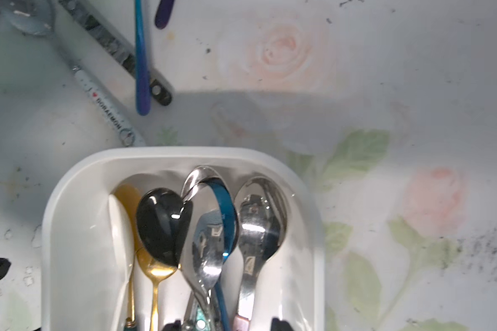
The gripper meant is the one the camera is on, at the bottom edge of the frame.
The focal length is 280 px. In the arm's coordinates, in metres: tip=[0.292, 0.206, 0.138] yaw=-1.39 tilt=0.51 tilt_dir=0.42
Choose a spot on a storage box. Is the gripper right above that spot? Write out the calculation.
Storage box: pixel (56, 242)
Going straight down, the gripper lands at: (233, 257)
Gap right in the image ≈ -0.102 m
Gap up in the image ≈ 0.011 m
Image right, in the arm's axes = (cos(yaw), sin(yaw)) = (cos(-1.39), sin(-1.39)) = (0.180, -0.984)
Image up, in the arm's axes = (-sin(yaw), cos(yaw)) = (0.984, 0.180)
Move = gap right × image right + gap up × image up = -0.102 × (0.180, -0.984) + 0.011 × (0.984, 0.180) = (-0.008, 0.102) m
Target = tip + move = (0.292, 0.206) + (-0.008, 0.102) = (0.284, 0.308) m
Distance to move = √((-0.008)² + 0.102²) = 0.102 m
Lined up (within 0.02 m)? 0.102 ≥ 0.02, so no
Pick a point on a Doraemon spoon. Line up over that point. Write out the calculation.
Doraemon spoon: pixel (84, 81)
Going straight down, the gripper lands at: (233, 257)
Gap right in the image ≈ -0.129 m
Gap up in the image ≈ 0.120 m
Image right, in the arm's axes = (cos(yaw), sin(yaw)) = (cos(-1.39), sin(-1.39)) = (0.180, -0.984)
Image up, in the arm's axes = (-sin(yaw), cos(yaw)) = (0.984, 0.180)
Move = gap right × image right + gap up × image up = -0.129 × (0.180, -0.984) + 0.120 × (0.984, 0.180) = (0.095, 0.149) m
Target = tip + move = (0.292, 0.206) + (0.095, 0.149) = (0.387, 0.355) m
Distance to move = √(0.095² + 0.149²) = 0.177 m
Lined up before the move (within 0.02 m)? 0.177 ≥ 0.02, so no
